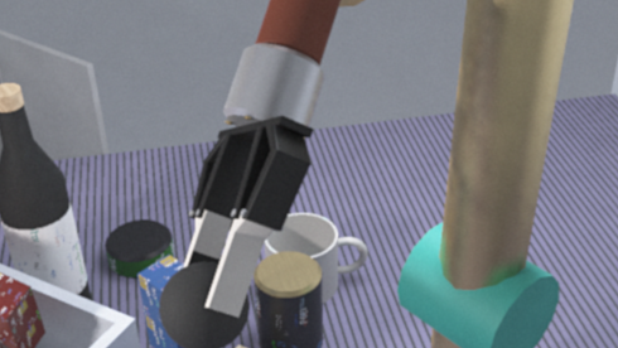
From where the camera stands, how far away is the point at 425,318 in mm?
791

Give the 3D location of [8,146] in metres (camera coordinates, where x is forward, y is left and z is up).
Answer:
(0.898, 0.313, 0.028)

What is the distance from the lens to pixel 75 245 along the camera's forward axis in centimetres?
98.2

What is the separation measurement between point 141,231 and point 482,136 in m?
0.576

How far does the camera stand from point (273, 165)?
501 mm

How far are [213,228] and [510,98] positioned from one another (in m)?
0.242

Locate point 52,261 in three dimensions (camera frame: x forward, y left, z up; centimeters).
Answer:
(96.1, 28.6, -9.8)

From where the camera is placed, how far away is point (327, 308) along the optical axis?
40.73 inches

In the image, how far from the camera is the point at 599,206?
119.0cm

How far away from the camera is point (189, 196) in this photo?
123.3 cm

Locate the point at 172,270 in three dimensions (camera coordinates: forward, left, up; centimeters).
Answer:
(79.3, 12.6, -8.9)

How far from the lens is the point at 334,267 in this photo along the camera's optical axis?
1033 millimetres

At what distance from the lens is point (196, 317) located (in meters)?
0.517

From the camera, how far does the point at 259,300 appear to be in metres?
0.924
